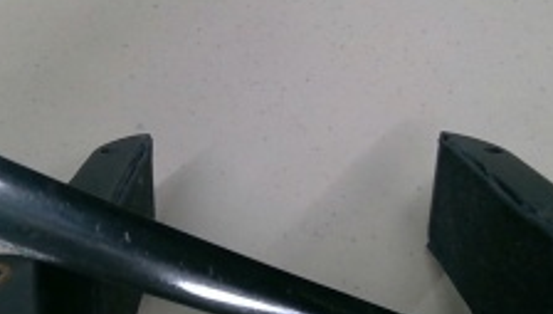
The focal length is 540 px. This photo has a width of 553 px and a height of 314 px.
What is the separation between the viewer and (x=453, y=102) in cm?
12.4

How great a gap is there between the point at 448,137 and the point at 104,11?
89 mm

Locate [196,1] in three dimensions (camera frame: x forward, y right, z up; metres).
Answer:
(0.134, -0.020, 0.039)

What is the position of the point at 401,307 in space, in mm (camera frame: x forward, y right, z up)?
(106, 24, -29)

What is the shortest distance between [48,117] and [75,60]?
1.6cm

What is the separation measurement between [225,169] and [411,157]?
0.040 m

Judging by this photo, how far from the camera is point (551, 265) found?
0.067 metres

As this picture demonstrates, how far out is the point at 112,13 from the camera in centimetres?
13.2

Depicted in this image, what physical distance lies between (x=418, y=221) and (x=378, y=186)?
0.035 feet

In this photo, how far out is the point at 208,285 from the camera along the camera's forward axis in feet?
0.208

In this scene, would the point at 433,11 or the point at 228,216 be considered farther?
the point at 433,11

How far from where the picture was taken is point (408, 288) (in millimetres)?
108

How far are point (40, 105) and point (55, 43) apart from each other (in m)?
0.017

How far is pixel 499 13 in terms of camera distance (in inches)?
5.30

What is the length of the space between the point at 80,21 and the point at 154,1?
1.9 cm

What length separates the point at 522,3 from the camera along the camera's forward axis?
0.136m

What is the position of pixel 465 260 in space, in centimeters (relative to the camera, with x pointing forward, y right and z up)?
(8.6, 2.9, -1.6)

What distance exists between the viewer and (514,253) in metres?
0.074

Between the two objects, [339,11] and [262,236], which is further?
[339,11]

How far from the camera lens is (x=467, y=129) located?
12.2 cm
